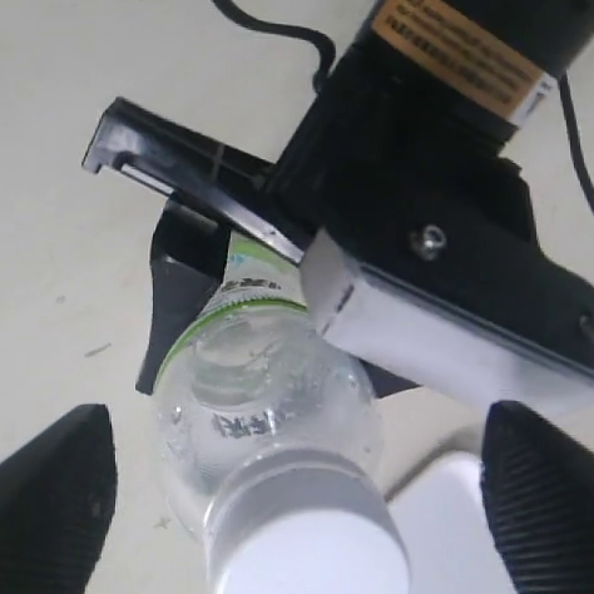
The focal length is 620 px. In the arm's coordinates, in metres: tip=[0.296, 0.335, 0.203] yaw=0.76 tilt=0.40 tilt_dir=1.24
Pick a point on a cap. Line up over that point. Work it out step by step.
Cap: pixel (300, 529)
Where the gripper would land: (248, 388)
Gap right in the picture ≈ -0.003 m
Gap up in the picture ≈ -0.011 m
Picture right, in the arm's axes = (cos(yaw), sin(yaw)) = (cos(0.76), sin(0.76)) = (0.725, 0.689)
Picture up, in the arm's axes = (-sin(yaw), cos(yaw)) = (-0.689, 0.725)
Move = gap right × picture right + gap up × picture up = -0.003 × (0.725, 0.689) + (-0.011) × (-0.689, 0.725) = (0.005, -0.010) m
Goal = tip + move = (0.296, 0.335) + (0.005, -0.010) = (0.301, 0.325) m
Distance to move = √(0.005² + (-0.010)²) = 0.011 m
Lined up to begin with (within 0.02 m)? 0.011 < 0.02, so yes
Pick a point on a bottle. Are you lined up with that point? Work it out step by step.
Bottle: pixel (268, 439)
Where the gripper would land: (248, 388)
Gap right in the picture ≈ 0.001 m
Gap up in the picture ≈ -0.006 m
Picture right, in the arm's axes = (cos(yaw), sin(yaw)) = (cos(0.76), sin(0.76)) = (0.725, 0.689)
Picture up, in the arm's axes = (-sin(yaw), cos(yaw)) = (-0.689, 0.725)
Move = gap right × picture right + gap up × picture up = 0.001 × (0.725, 0.689) + (-0.006) × (-0.689, 0.725) = (0.005, -0.004) m
Goal = tip + move = (0.296, 0.335) + (0.005, -0.004) = (0.301, 0.331) m
Distance to move = √(0.005² + (-0.004)²) = 0.006 m
Lined up (within 0.02 m)? 0.006 < 0.02, so yes
